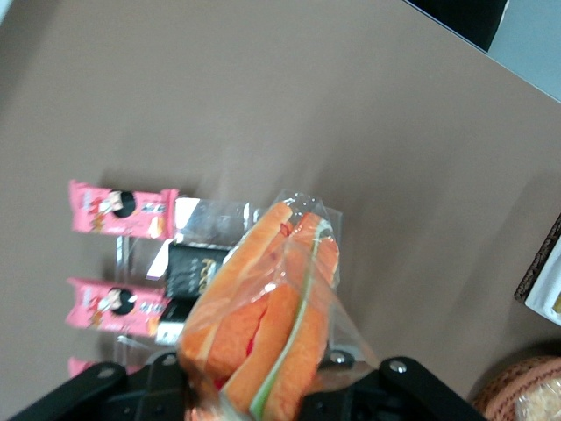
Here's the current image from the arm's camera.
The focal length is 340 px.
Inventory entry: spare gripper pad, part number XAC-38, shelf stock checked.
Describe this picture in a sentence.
A black gripper is at a clear-wrapped sandwich with orange-tinted bread, next to small pink packets and a clear and black item on a plain greyish-brown surface.
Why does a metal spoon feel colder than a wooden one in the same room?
Metal conducts heat away from your hand faster than wood does.
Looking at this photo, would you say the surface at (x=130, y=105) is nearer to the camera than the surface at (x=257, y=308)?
no
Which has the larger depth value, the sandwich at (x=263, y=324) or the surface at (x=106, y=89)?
surface at (x=106, y=89)
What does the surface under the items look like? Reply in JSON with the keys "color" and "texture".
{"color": "greyish brown", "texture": "smooth"}
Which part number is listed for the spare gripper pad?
The spare gripper pad is listed under part number XAC-38.
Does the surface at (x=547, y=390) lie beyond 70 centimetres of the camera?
no
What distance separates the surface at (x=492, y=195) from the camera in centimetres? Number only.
44.7
